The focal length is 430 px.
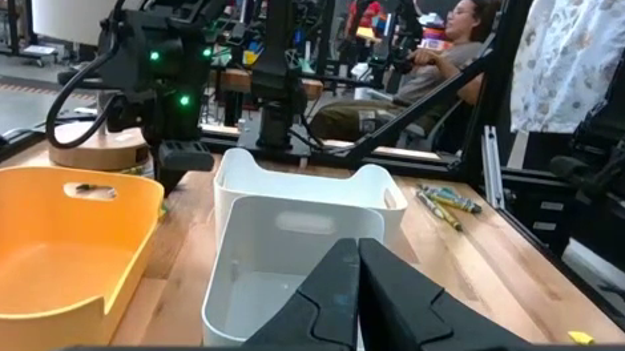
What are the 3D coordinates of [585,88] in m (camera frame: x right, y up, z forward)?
(1.399, 0.446, 2.176)

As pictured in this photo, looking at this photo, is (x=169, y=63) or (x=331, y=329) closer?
(x=331, y=329)

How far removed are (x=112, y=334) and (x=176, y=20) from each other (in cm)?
30.6

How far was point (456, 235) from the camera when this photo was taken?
581 mm

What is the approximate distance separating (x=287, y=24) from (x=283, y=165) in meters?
0.226

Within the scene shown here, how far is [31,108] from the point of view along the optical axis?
3524mm

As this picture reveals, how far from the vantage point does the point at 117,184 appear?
0.406 m

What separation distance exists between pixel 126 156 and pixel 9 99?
3.873 meters

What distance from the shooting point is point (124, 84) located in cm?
42.4

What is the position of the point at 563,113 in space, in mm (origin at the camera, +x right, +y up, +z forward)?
(1349, 333, 2290)

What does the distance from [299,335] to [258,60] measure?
675mm

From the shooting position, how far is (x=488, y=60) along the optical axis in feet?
2.365

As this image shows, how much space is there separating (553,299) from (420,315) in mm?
478

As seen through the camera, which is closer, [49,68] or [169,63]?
[169,63]

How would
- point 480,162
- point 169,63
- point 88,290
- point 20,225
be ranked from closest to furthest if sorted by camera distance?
point 88,290, point 20,225, point 169,63, point 480,162

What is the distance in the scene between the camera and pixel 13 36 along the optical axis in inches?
200.96

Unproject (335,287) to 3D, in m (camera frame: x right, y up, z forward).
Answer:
(0.004, -0.020, 0.076)

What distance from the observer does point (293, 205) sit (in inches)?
16.08

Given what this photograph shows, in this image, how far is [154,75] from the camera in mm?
445

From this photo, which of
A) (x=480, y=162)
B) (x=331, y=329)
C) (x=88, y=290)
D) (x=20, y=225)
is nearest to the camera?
(x=331, y=329)

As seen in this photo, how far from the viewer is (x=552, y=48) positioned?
2469mm

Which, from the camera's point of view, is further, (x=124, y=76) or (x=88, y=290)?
(x=124, y=76)

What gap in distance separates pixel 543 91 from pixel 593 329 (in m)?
2.426
